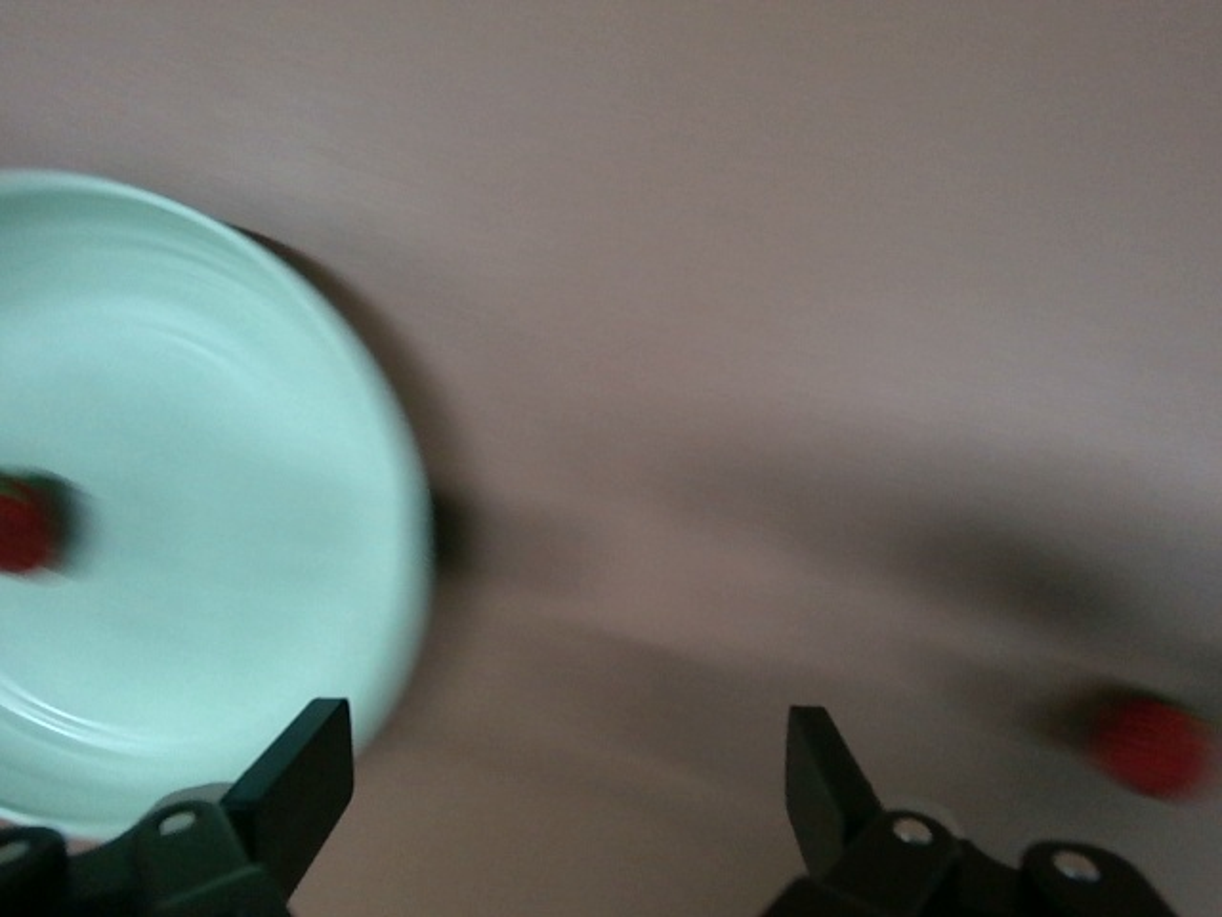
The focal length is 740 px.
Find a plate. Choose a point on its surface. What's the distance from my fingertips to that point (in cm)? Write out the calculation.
Where the fingertips would meet: pixel (570, 746), depth ≈ 16.4 cm
Plate: pixel (212, 478), depth ≈ 23.1 cm
Forward = object depth - fingertip depth = 23.1 - 16.4 = 6.7 cm
Right of the fingertips ≈ -11.7 cm
Down from the fingertips ≈ -5.9 cm
Total distance = √(forward² + right² + down²) = √(6.7² + (-11.7)² + (-5.9)²) = 14.7 cm
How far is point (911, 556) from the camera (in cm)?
23.9
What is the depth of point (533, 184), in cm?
22.0
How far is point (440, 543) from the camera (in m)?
0.238
